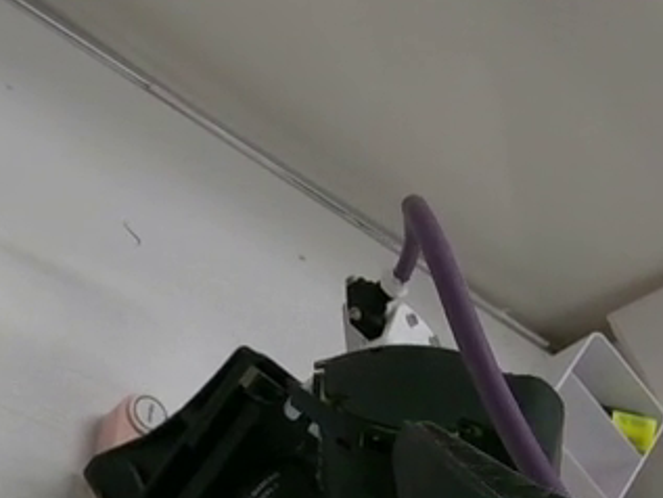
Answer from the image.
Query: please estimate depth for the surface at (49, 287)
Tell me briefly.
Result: The surface at (49, 287) appears at a camera distance of 457 millimeters.
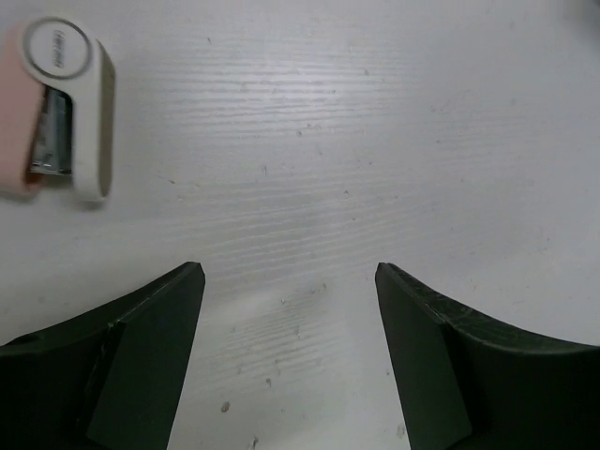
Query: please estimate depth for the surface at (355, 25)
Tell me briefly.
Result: The surface at (355, 25) appears at a camera distance of 190 millimeters.
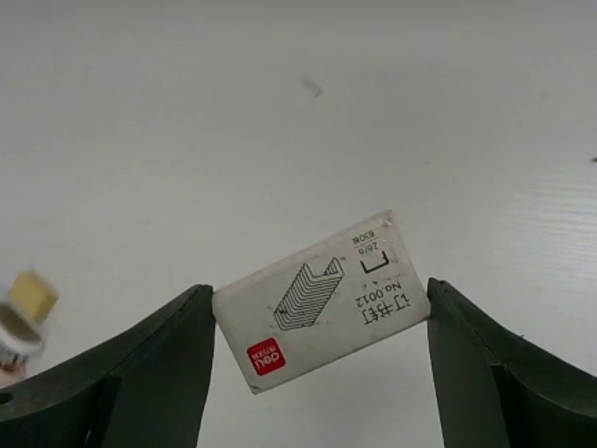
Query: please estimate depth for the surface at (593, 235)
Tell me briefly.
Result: The surface at (593, 235) appears at a camera distance of 282 millimeters.
